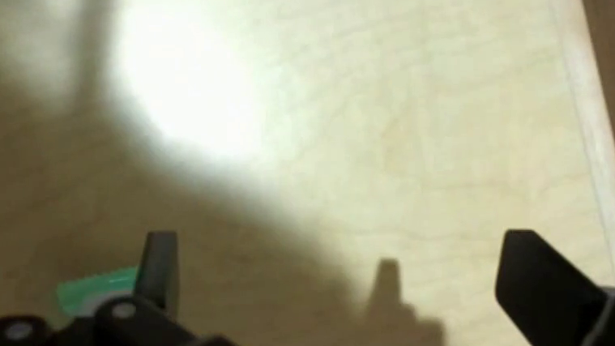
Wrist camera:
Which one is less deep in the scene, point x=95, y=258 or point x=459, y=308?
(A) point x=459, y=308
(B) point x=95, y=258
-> (B)
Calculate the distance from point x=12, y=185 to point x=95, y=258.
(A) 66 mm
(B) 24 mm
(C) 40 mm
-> (C)
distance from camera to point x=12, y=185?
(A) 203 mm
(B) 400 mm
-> (A)
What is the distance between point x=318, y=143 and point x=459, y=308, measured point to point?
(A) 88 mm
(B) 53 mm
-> (A)
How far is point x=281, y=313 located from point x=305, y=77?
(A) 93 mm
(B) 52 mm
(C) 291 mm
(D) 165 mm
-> (A)
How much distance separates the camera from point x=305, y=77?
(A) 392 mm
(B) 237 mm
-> (B)
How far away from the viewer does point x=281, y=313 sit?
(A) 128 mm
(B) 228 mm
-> (B)
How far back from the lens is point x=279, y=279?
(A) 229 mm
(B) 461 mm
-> (A)
